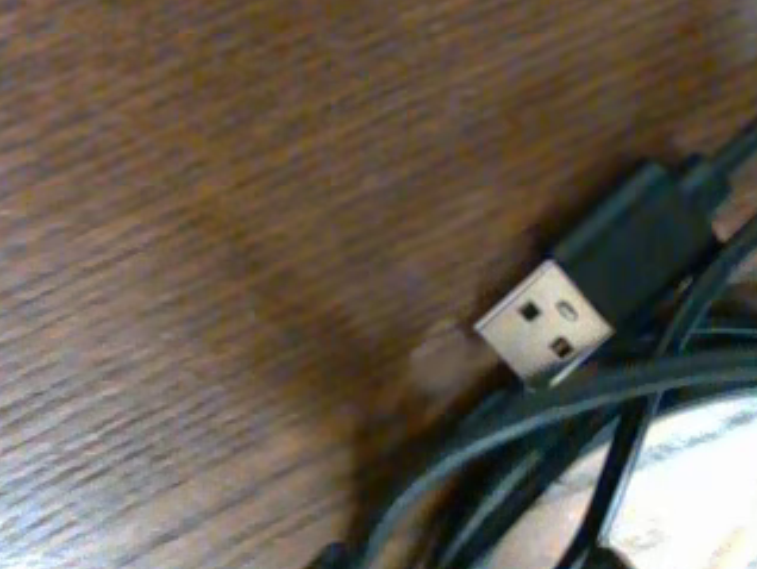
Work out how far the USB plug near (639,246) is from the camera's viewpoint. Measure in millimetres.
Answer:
97 mm
